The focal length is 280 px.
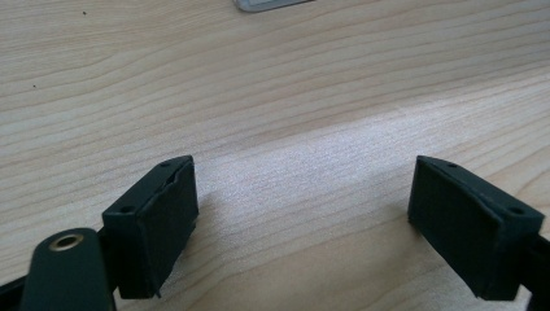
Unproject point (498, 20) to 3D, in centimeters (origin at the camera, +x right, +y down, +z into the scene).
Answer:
(12.4, -7.5, 15.5)

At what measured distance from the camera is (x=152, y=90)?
0.434 ft

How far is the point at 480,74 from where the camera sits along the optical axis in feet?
0.45

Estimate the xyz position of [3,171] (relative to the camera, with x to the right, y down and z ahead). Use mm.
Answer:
(-109, 6, 112)

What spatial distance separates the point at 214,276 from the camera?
3.69 inches

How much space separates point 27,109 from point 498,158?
206 mm

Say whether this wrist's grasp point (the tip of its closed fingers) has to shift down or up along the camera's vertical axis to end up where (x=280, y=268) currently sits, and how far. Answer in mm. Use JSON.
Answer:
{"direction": "down", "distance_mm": 31}

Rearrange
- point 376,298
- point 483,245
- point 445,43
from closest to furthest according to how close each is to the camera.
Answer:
1. point 483,245
2. point 376,298
3. point 445,43

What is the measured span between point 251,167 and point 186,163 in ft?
0.11

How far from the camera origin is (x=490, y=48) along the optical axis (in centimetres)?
14.5

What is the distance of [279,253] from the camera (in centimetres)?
9.7

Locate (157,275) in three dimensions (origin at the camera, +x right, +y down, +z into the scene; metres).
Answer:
(-0.028, 0.029, 0.067)

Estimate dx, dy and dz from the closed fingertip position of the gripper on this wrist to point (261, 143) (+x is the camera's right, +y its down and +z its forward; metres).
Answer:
(-0.015, -0.013, 0.005)

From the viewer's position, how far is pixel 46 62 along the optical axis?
0.14m

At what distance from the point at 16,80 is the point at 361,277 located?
17.7 centimetres

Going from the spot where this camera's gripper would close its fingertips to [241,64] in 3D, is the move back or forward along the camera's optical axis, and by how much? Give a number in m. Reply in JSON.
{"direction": "forward", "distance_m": 0.027}

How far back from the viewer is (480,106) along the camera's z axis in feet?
0.42

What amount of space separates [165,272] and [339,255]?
0.06 metres

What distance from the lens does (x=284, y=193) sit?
0.11 m

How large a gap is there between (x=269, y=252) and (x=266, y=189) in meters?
0.02

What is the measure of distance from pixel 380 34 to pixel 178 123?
0.376ft

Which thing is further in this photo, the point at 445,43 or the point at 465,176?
the point at 445,43

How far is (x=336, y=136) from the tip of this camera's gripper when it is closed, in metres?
0.02

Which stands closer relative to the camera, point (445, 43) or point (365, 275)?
point (365, 275)

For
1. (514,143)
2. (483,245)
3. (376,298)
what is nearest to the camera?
(483,245)

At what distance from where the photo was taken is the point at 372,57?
14.2 centimetres

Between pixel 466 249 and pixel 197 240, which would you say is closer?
pixel 466 249
